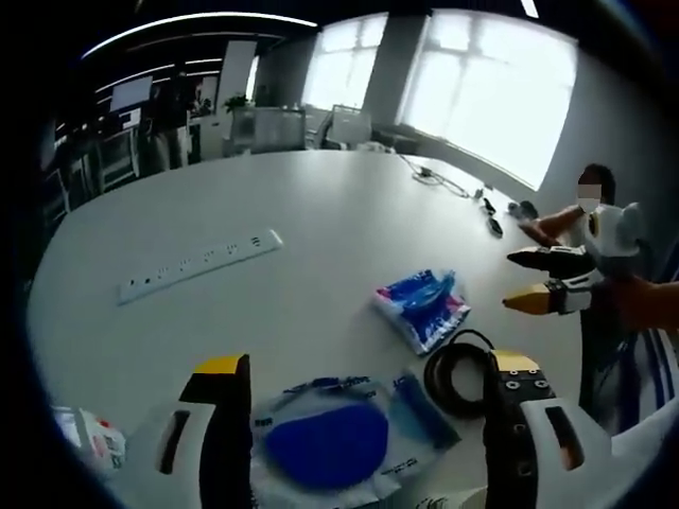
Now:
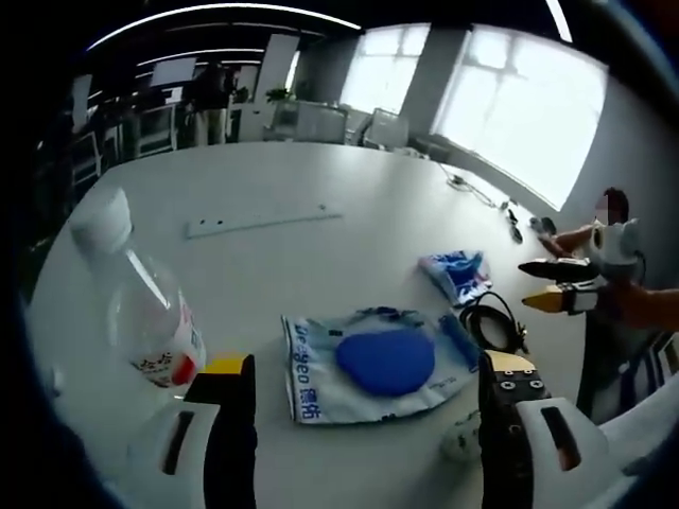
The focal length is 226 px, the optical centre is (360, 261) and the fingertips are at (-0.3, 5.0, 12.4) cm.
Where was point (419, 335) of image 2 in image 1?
[369, 410]
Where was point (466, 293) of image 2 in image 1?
[434, 331]
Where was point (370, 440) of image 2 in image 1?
out of view
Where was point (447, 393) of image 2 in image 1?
[404, 479]
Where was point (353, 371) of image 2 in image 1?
[286, 467]
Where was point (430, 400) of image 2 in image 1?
[382, 489]
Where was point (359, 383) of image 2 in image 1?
[294, 479]
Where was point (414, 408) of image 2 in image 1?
[363, 501]
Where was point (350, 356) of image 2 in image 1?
[282, 450]
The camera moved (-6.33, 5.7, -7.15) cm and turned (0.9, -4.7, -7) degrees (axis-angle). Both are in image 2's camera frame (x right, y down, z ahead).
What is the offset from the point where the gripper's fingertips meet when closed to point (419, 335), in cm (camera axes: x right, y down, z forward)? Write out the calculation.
In image 1: (369, 410)
Lens distortion: too large to triangulate
Depth ≈ 24.4 cm
Right of the camera ≈ 6.8 cm
Down from the camera ≈ 8.6 cm
From the fingertips = (right, down, depth) - fingertips = (6.8, 8.6, 24.4) - (-0.3, 5.0, 12.4) = (7.1, 3.6, 12.0) cm
Between the fingers? no
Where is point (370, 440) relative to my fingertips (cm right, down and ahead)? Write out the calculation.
In image 1: out of view, so can't triangulate
Depth ≈ 15.1 cm
Right of the camera ≈ 0.9 cm
Down from the camera ≈ 15.7 cm
From the fingertips = (right, down, depth) - fingertips = (0.9, 15.7, 15.1) - (-0.3, 5.0, 12.4) = (1.2, 10.7, 2.7) cm
Between the fingers? no
